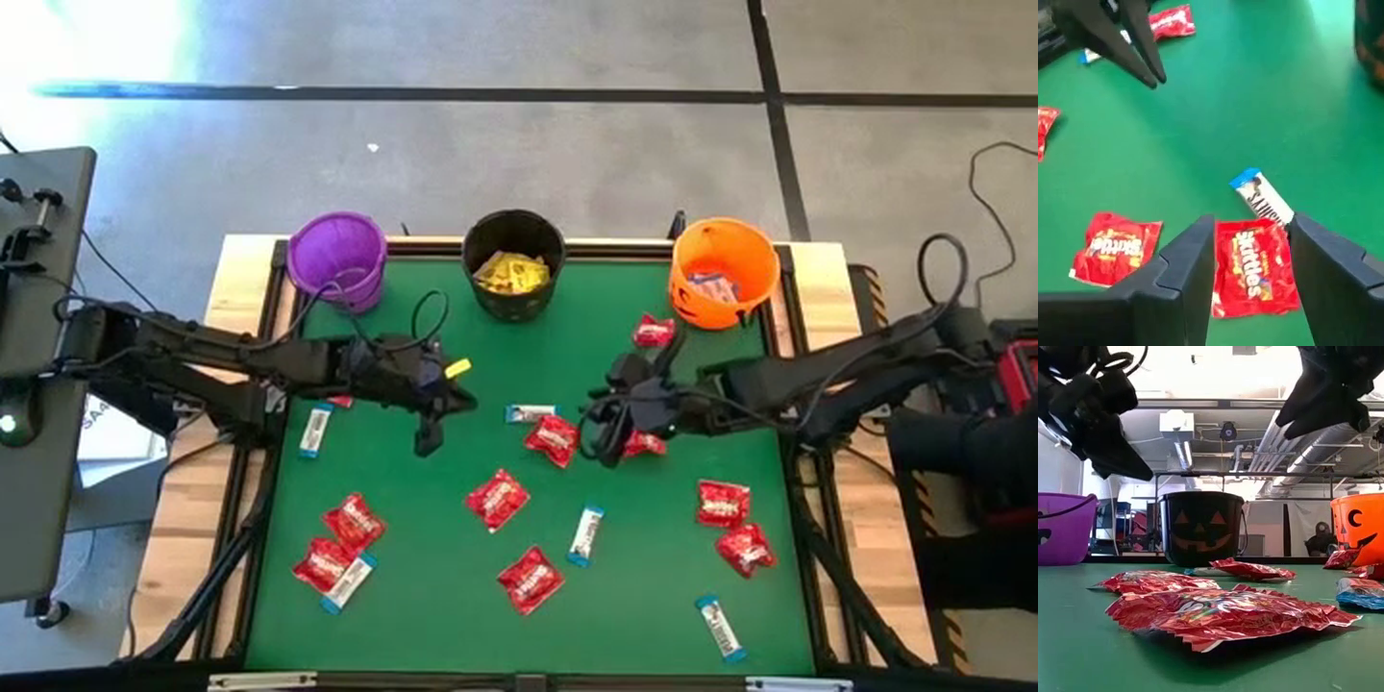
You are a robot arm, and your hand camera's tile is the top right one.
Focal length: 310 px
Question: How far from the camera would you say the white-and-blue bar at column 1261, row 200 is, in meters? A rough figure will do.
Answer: 0.29

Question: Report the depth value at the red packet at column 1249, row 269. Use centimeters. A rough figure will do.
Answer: 26

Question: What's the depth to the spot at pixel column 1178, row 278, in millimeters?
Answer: 64

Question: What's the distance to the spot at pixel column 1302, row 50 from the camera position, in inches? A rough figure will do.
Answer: 15

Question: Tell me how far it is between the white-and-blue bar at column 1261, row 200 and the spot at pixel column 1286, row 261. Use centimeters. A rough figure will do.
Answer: 6

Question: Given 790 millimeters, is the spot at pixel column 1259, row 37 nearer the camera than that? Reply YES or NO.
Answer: YES

